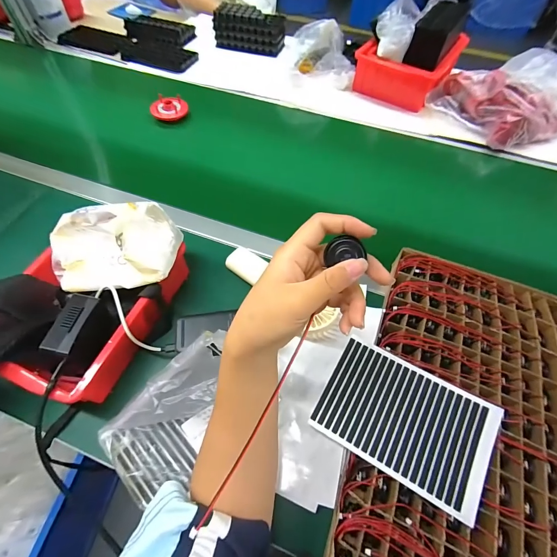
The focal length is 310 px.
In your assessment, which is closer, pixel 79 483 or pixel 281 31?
pixel 79 483

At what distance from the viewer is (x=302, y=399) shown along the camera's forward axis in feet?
1.325

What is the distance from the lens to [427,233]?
1.183 m

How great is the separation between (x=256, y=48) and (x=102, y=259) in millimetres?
858

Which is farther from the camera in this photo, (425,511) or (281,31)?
(281,31)

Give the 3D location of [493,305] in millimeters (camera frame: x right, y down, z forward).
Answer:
(304, 39, 438)

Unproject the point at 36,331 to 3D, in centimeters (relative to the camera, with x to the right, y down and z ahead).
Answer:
(-29.7, 6.5, 37.9)

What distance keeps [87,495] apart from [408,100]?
1.249 m

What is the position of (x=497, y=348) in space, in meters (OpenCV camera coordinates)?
(0.291, 0.093, 0.410)

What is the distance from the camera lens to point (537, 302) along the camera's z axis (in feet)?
1.447

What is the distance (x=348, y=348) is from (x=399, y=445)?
4.65 inches

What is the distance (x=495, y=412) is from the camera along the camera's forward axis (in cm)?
34.6

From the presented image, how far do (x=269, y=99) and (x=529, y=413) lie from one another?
80.4 cm

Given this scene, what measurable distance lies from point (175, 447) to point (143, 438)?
0.040 meters

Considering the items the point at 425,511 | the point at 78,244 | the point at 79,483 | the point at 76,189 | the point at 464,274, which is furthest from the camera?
the point at 79,483

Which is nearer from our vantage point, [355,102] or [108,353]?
[108,353]

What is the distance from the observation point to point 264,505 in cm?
29.4

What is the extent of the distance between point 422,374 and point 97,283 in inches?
17.15

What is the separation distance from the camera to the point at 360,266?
215 millimetres

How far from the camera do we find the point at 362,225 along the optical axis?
222 mm

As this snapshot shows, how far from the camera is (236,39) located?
92.4 centimetres

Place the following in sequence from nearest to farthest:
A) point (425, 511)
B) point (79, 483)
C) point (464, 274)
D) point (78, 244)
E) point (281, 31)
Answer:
point (425, 511), point (78, 244), point (464, 274), point (79, 483), point (281, 31)

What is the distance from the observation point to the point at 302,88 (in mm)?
769
